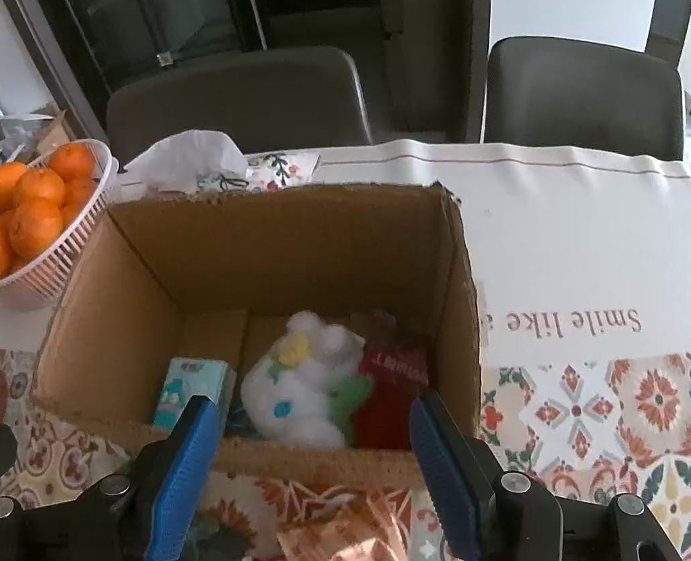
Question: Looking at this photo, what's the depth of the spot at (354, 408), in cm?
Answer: Its depth is about 24.9 cm.

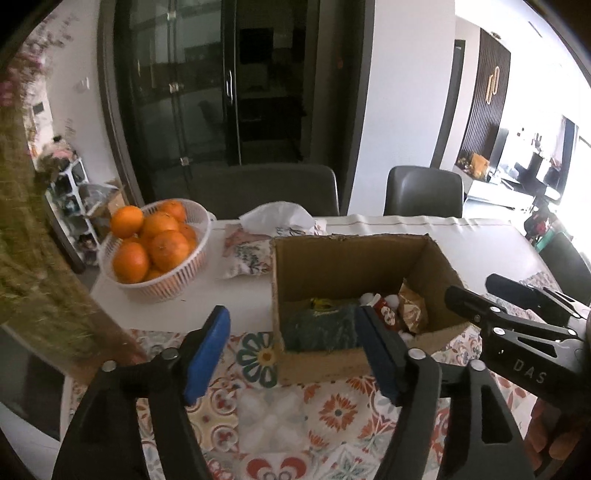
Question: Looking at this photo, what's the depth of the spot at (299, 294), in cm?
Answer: Its depth is about 36.2 cm.

